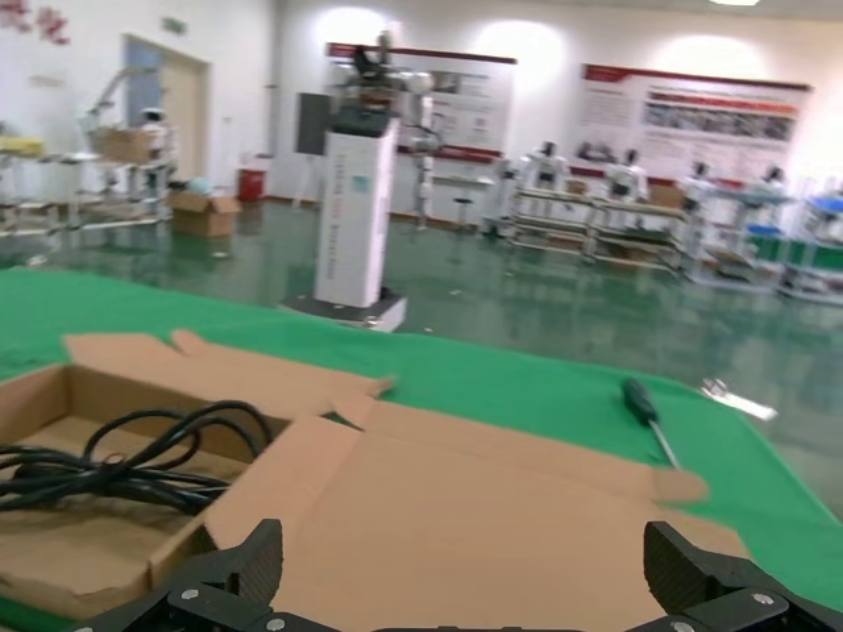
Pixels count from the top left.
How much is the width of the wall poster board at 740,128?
41.3 inches
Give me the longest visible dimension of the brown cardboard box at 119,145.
19.3 inches
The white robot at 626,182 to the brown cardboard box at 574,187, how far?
22.7 inches
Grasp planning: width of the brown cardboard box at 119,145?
11.5 inches
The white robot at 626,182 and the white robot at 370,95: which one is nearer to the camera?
the white robot at 370,95
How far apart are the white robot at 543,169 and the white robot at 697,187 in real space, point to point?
67.1 inches
